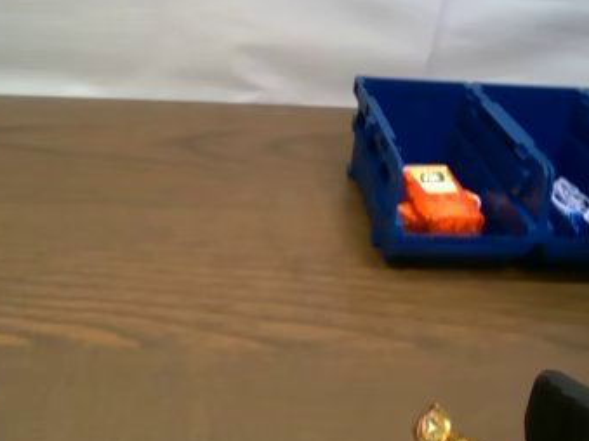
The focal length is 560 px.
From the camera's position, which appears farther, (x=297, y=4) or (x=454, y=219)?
(x=297, y=4)

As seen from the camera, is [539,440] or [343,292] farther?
[343,292]

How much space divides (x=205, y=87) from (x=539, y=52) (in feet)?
1.125

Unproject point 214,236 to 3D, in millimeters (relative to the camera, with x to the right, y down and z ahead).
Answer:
(-59, 12, 411)

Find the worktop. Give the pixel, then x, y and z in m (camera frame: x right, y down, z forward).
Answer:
(47, 264), at (-0.166, 0.030, 0.366)

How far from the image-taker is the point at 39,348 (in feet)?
1.013

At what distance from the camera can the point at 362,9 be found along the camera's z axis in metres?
0.545

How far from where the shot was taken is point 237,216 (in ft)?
1.427

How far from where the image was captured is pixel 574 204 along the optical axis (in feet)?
1.425

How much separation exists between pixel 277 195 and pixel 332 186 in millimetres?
51

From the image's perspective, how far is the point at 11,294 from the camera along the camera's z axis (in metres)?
0.339

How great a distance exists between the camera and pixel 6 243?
37.8cm

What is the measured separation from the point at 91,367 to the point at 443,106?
0.341 metres

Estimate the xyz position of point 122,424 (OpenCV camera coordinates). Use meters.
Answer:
(-0.086, 0.101, 0.277)

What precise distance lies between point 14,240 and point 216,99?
0.897ft

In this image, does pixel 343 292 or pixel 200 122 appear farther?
pixel 200 122

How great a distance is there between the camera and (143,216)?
0.423 meters

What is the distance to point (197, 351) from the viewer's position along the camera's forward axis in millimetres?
320
